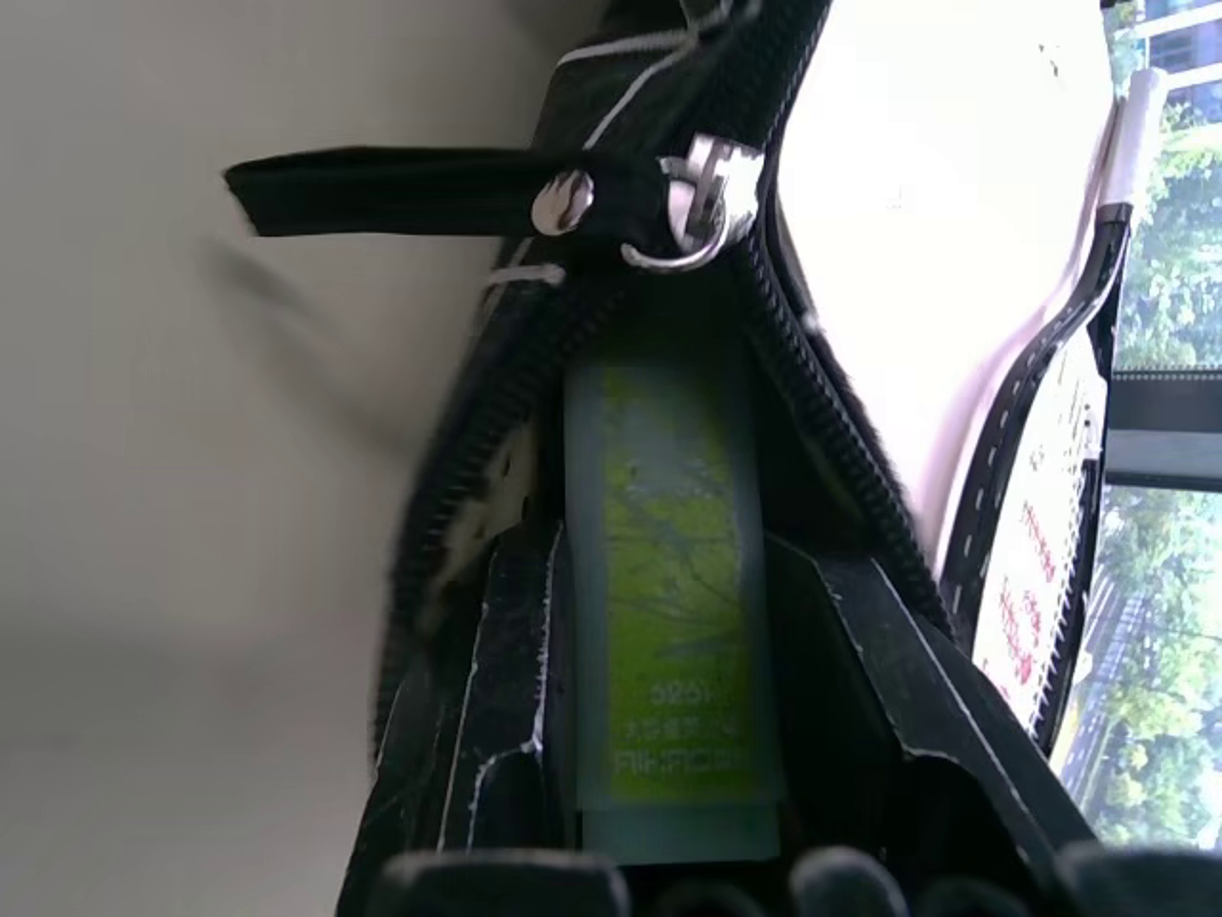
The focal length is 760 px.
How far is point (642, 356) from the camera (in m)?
0.08
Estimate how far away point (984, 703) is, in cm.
5.9
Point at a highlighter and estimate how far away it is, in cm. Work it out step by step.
Pixel: (669, 595)
Edge pixels: (666, 323), (681, 859)
Size in the image = sqrt((681 - 666)^2 + (859 - 323)^2) = 536 px
True size ≈ 5.4 cm
Depth = focal length * true size / size in the image = 760 * 5.4 / 536 = 7.7 cm
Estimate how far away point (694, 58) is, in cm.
7.4
